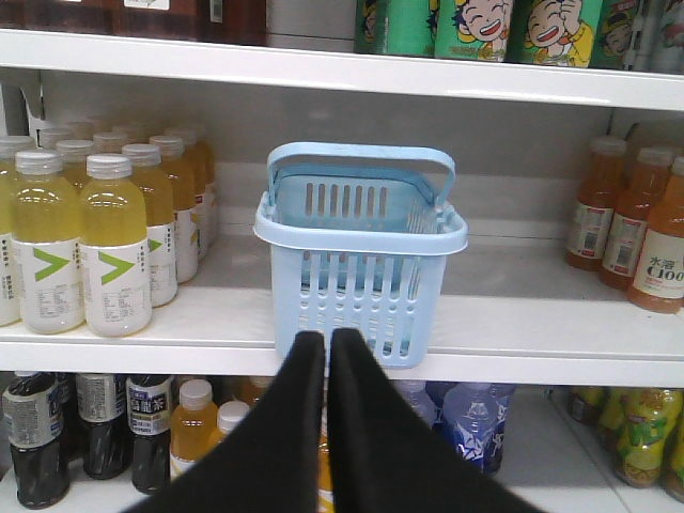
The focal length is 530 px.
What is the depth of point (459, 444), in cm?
69.8
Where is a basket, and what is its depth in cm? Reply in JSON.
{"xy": [362, 251], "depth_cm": 45.4}
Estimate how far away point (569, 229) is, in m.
0.893
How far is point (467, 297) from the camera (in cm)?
70.1
